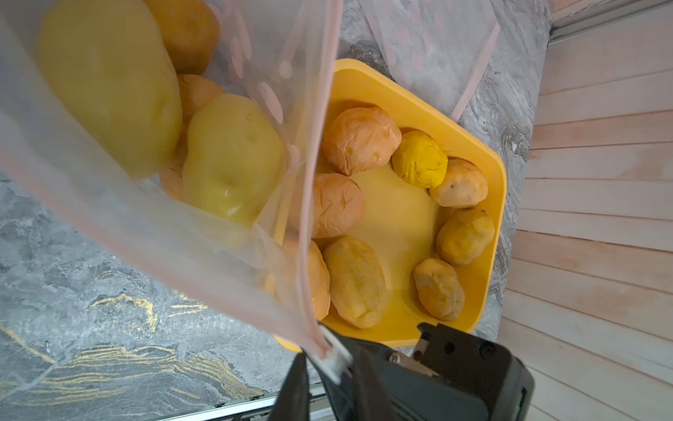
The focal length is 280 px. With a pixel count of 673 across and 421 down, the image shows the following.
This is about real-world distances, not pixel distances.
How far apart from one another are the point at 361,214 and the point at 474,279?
23.4 centimetres

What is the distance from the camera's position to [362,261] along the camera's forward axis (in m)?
0.291

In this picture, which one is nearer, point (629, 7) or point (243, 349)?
point (243, 349)

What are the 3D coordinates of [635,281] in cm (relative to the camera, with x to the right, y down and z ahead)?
(53.4, 11.8, 50.9)

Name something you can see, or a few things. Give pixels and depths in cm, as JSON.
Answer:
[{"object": "white zipper slider", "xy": [335, 353], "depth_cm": 10.2}, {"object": "tray", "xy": [496, 215], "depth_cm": 41.1}]

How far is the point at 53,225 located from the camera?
0.194 metres

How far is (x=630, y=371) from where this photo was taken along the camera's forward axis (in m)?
0.502

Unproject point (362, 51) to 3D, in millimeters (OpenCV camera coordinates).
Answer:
(31, -177, 327)

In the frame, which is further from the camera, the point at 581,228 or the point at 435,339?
the point at 581,228

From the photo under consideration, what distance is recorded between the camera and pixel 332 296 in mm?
284

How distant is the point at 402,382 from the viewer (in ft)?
0.376

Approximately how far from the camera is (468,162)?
0.390m

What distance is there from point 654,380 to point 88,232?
2.632 feet

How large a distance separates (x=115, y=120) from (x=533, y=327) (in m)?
0.775

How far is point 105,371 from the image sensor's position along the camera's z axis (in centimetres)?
22.2

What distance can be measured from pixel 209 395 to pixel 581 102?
818 millimetres

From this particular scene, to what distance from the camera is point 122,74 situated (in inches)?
4.86
